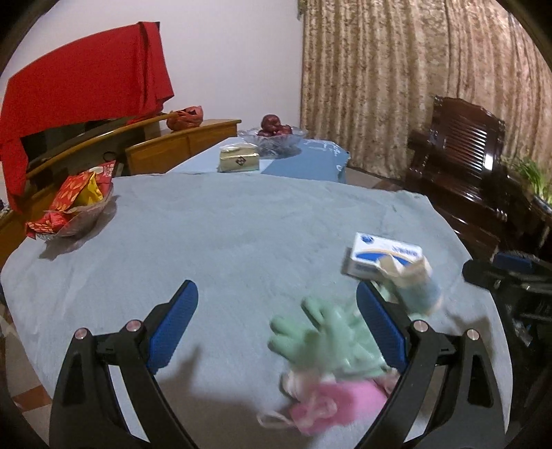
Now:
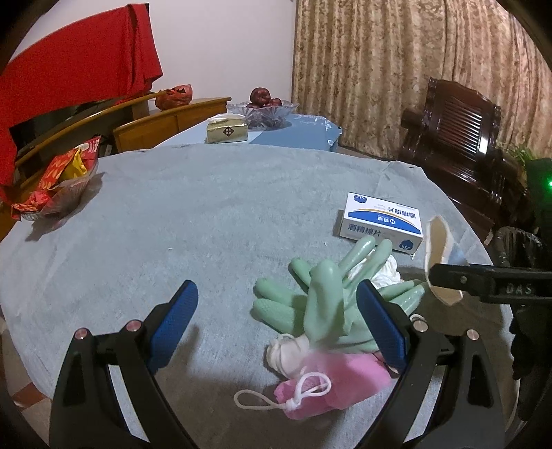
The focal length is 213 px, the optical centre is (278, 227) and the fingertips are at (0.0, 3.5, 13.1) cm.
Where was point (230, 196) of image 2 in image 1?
[245, 230]
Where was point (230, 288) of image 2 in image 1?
[248, 322]
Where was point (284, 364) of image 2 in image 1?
[297, 390]
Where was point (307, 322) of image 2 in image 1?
[318, 354]
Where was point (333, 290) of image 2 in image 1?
[340, 325]
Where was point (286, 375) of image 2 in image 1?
[300, 399]
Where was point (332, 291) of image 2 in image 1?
[340, 326]
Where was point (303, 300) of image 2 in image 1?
[314, 335]
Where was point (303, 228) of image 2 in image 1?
[314, 265]
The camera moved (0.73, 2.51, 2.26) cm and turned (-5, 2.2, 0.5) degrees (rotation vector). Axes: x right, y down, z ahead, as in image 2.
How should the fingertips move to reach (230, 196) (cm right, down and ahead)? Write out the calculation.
In image 1: (245, 230)
Lens distortion: too large to triangulate
Depth by eye ≈ 32.9 cm
Right of the camera ≈ -7.5 cm
Down from the camera ≈ -5.0 cm
From the fingertips = (right, down, depth) − fingertips = (-7.5, -5.0, 32.9) − (0.0, 3.5, 13.1) = (-7.5, -8.5, 19.8) cm
Between the fingers? no
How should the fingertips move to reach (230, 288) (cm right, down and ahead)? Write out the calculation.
In image 1: (248, 322)
Lens distortion: too large to triangulate
Depth by eye ≈ 19.8 cm
Right of the camera ≈ -4.7 cm
Down from the camera ≈ 5.9 cm
From the fingertips = (right, down, depth) − fingertips = (-4.7, 5.9, 19.8) − (0.0, 3.5, 13.1) = (-4.7, 2.4, 6.7) cm
Between the fingers? no
